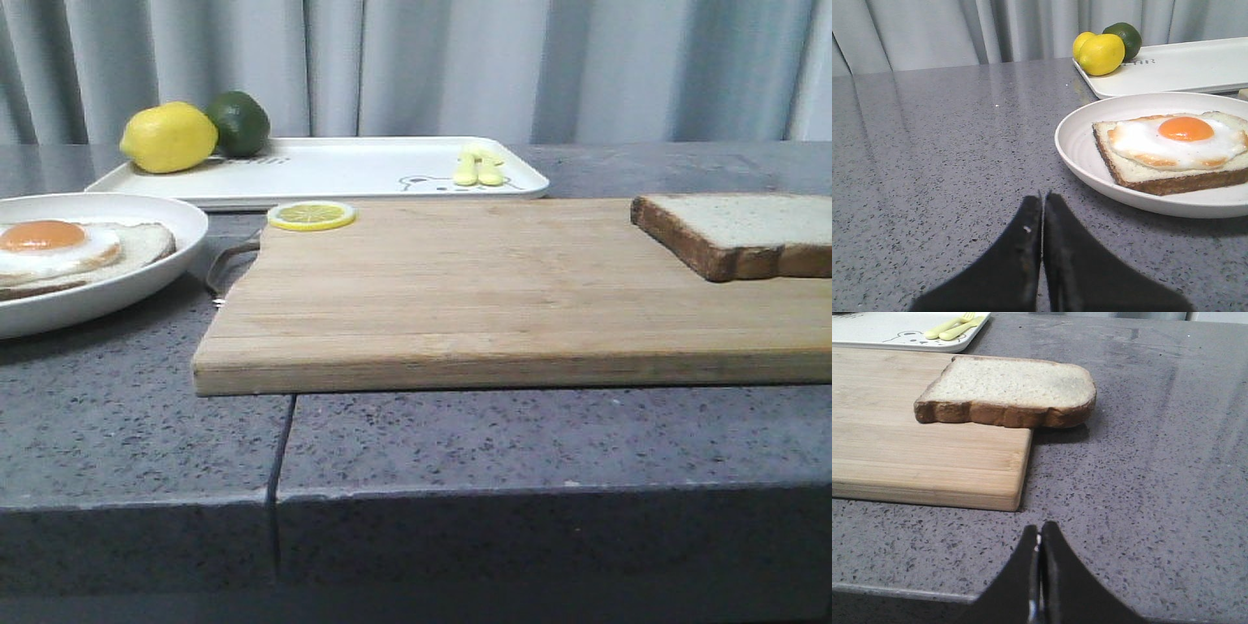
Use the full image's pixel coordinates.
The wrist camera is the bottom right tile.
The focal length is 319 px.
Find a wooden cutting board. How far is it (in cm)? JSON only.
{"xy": [916, 442], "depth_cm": 22.6}
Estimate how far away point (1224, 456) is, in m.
0.253
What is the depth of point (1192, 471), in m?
0.235
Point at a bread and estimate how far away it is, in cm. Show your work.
Location: (1011, 394)
Edges: (927, 388), (1095, 397)
Size in pixels = sqrt((1095 - 927)^2 + (397 - 388)^2) = 168 px
Actual size: about 13.6 cm
Depth = focal length * actual size / size in pixels = 319 * 13.6 / 168 = 25.8 cm
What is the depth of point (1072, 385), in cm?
27.8
